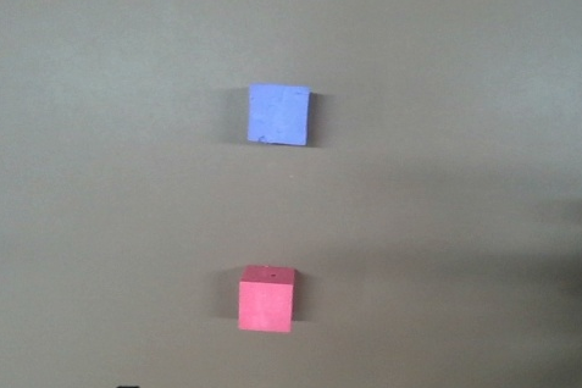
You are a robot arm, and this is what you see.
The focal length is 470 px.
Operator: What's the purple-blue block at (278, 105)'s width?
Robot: 59 millimeters
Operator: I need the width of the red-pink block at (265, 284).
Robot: 60 millimeters
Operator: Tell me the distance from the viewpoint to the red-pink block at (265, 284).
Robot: 535 millimeters
